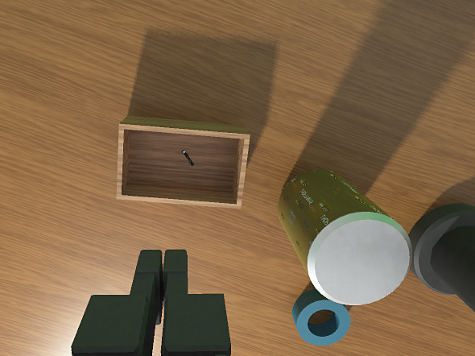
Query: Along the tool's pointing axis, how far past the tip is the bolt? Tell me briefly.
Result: Approx. 0.218 metres.
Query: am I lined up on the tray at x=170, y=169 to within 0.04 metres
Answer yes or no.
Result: Yes
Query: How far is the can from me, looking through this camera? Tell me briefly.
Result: About 0.272 metres from the camera.
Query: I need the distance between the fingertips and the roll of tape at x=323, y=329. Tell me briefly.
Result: Around 0.325 metres to the roll of tape.
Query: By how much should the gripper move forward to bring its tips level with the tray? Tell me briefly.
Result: Something like 0.221 metres.
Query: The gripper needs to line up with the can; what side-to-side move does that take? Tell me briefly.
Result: Looks like 0.116 metres to the right.
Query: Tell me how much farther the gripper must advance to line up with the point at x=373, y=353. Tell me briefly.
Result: Around 0.221 metres forward.
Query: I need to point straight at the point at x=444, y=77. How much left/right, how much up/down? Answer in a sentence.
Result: 0.236 metres to the right and 0.059 metres up should do it.
